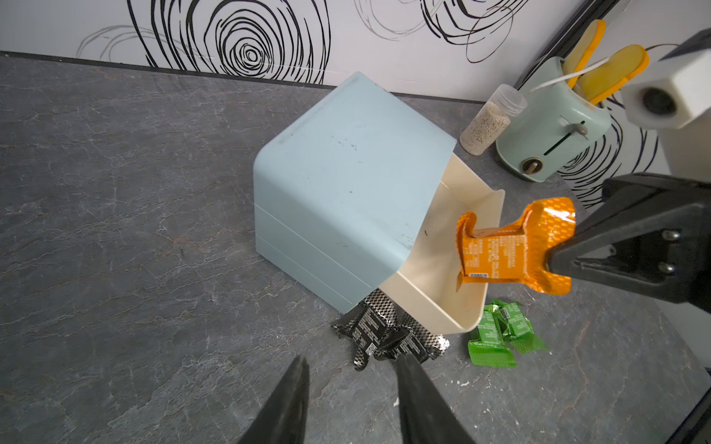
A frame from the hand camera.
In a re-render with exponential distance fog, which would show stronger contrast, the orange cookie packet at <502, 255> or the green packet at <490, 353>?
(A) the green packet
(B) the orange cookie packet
B
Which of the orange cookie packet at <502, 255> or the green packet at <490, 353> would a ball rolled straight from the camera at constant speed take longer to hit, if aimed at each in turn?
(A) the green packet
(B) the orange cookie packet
A
